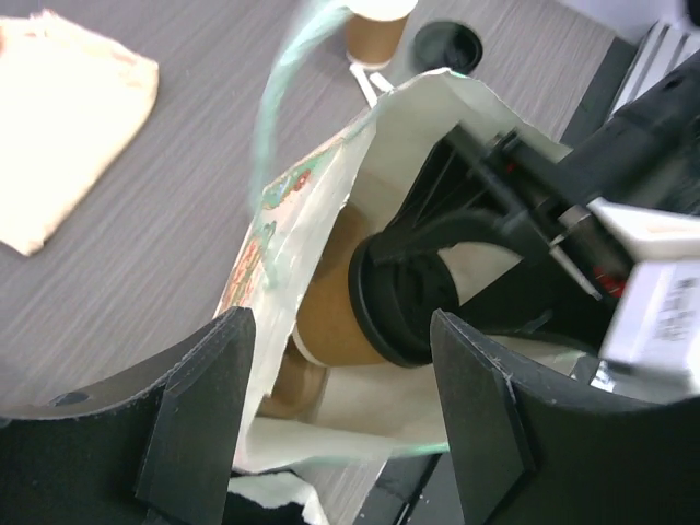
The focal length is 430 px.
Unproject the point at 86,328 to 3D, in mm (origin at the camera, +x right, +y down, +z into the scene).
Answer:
(-261, 63, 420)

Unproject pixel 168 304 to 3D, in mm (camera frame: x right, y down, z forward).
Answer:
(-185, 41, 435)

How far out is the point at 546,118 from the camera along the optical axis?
0.557m

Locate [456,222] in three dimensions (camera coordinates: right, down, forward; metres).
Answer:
(0.045, -0.018, 0.183)

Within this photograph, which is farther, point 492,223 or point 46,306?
point 46,306

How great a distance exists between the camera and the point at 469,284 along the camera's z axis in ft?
0.952

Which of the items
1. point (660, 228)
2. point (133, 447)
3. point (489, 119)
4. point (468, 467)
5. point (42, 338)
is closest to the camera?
point (133, 447)

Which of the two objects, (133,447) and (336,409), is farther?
(336,409)

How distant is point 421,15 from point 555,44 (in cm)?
19.3

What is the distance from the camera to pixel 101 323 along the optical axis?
42.3 centimetres

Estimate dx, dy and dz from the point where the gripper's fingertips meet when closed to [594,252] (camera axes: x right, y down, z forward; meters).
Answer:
(0.096, -0.023, 0.012)

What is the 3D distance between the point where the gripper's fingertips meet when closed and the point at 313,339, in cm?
14.1

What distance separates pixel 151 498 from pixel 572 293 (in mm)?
211

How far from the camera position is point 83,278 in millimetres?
435

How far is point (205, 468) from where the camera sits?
98mm

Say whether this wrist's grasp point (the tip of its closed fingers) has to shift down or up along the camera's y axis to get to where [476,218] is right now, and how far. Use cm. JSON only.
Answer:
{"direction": "up", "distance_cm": 3.6}

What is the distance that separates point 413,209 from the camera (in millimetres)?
235

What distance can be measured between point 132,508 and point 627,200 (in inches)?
7.44

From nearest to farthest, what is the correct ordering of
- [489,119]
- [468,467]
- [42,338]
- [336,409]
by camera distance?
[468,467] < [489,119] < [336,409] < [42,338]

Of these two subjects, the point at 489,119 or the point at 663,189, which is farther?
the point at 489,119

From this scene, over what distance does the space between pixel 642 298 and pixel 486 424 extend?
7.0 cm

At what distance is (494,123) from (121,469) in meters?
0.225

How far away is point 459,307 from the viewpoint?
28.0 centimetres

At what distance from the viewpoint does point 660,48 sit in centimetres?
61.7

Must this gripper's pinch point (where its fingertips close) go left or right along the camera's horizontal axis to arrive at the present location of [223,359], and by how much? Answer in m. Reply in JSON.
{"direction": "left", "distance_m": 0.030}

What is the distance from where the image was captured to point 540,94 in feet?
1.867

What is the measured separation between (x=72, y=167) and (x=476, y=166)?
44.5cm
